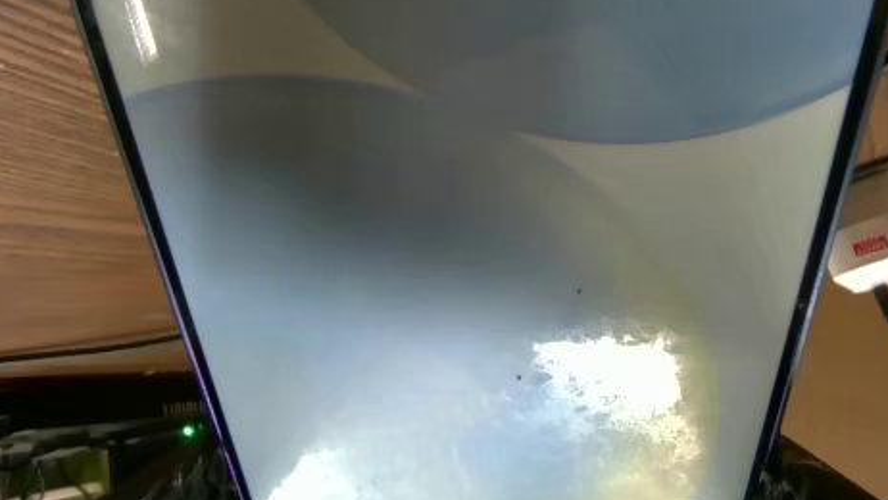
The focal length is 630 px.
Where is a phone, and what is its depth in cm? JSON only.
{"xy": [487, 108], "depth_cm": 6.3}
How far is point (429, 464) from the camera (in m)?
0.087
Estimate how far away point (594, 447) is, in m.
0.084
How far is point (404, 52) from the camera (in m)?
0.061
